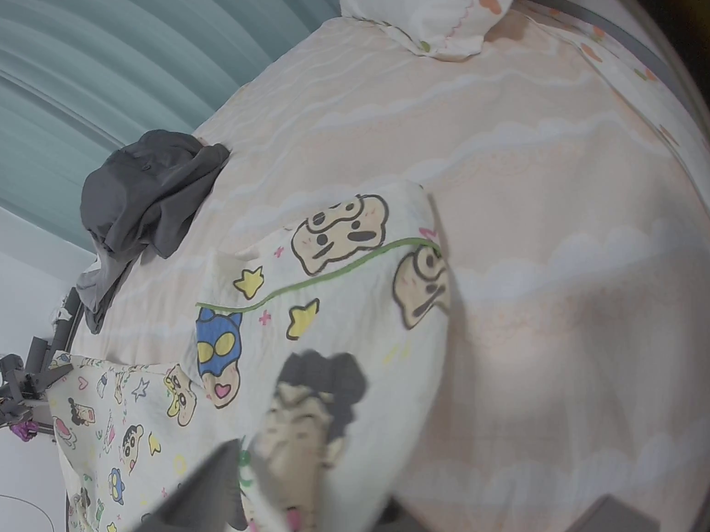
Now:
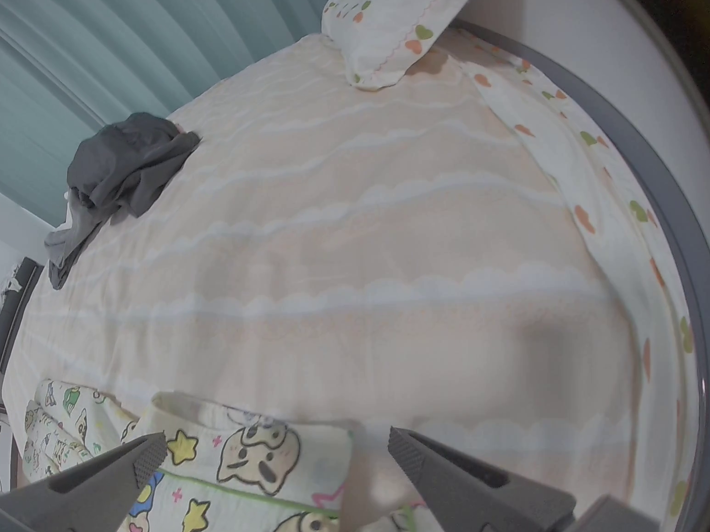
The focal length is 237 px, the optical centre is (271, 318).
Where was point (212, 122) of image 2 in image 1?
[241, 129]
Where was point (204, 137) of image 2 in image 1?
[234, 148]
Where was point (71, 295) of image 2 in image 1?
[106, 348]
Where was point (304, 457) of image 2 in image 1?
moved
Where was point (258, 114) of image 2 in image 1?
[302, 107]
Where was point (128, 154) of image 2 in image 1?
[141, 184]
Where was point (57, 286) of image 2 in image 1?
[95, 331]
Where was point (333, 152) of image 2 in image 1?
[463, 153]
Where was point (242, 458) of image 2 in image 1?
moved
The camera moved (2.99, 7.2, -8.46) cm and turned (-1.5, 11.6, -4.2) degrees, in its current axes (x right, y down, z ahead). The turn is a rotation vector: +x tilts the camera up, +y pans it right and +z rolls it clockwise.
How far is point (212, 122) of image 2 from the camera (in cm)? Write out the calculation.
Same point in image 1: (241, 129)
Lens distortion: too large to triangulate
Estimated depth ~ 40.5 cm
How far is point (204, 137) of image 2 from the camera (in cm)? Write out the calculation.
Same point in image 1: (234, 148)
Lens distortion: too large to triangulate
Estimated depth ~ 37.9 cm
